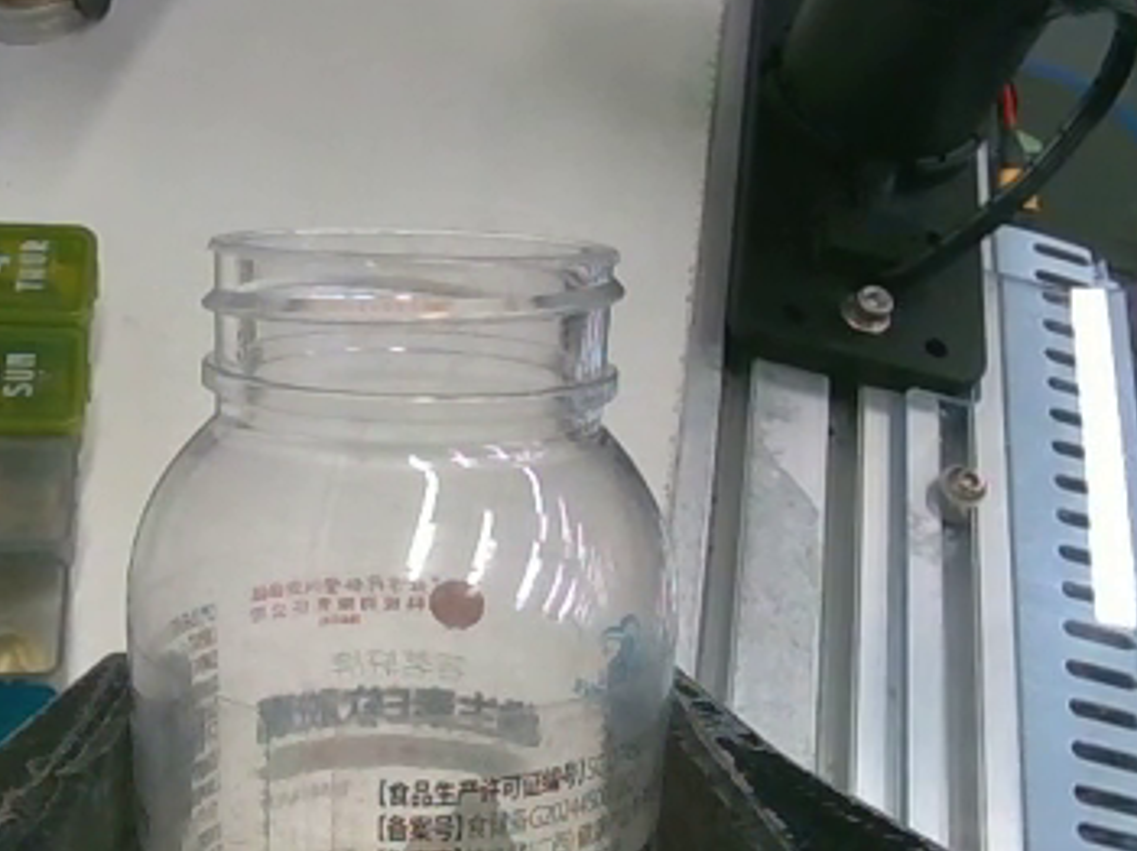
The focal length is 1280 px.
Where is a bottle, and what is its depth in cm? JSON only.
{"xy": [404, 599], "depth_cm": 9.8}
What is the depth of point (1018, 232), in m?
0.378
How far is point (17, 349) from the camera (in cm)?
27.6
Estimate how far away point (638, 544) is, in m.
0.109
